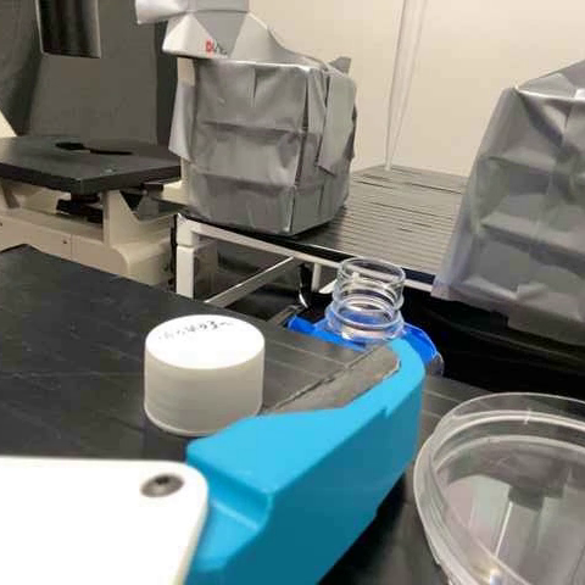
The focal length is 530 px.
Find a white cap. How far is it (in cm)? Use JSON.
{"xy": [202, 358], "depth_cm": 16.3}
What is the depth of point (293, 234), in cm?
37.6
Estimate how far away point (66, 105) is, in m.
1.042
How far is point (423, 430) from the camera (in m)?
0.185
